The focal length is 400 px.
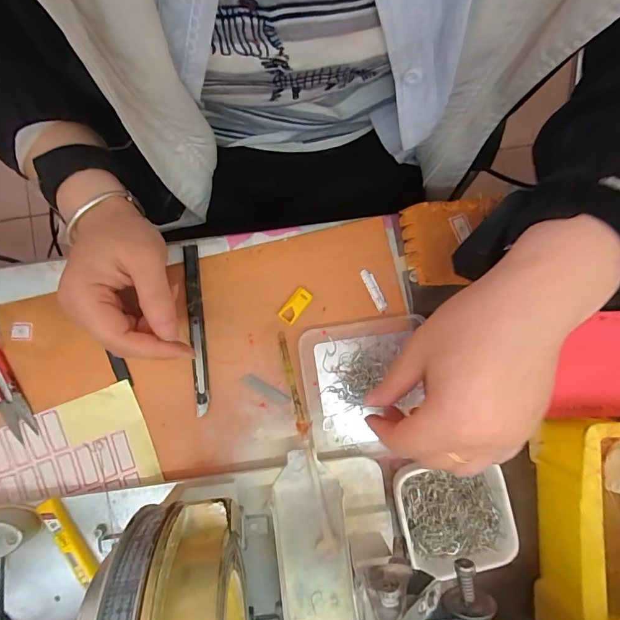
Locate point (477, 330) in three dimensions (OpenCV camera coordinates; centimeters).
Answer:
(9.0, 1.1, 22.0)

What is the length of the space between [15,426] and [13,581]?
10.9cm

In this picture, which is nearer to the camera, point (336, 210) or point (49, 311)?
point (49, 311)

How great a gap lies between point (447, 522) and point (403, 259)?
8.11 inches

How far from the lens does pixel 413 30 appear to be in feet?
0.813

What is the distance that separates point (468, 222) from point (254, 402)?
0.228 m

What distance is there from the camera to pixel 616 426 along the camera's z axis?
0.268m

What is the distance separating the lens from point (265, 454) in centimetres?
31.6

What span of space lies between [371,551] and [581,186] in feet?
0.852

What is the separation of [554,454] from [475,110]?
0.907 ft

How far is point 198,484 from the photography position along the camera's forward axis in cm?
27.7

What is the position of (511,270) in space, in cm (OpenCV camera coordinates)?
(10.8, -2.1, 22.2)

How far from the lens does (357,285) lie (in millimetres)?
335

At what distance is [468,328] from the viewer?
0.736 ft

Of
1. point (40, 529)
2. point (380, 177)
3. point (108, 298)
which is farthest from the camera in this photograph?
point (380, 177)

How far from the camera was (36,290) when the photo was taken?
1.047 ft

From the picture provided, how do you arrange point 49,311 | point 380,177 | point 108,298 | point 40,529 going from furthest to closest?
point 380,177 → point 49,311 → point 40,529 → point 108,298

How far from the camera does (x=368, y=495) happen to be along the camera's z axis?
303 millimetres

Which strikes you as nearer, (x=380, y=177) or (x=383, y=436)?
(x=383, y=436)

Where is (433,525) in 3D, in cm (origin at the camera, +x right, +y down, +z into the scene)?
(9.3, 16.2, 29.9)

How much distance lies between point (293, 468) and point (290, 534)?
0.048 meters

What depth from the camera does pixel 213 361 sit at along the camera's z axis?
31.9 centimetres
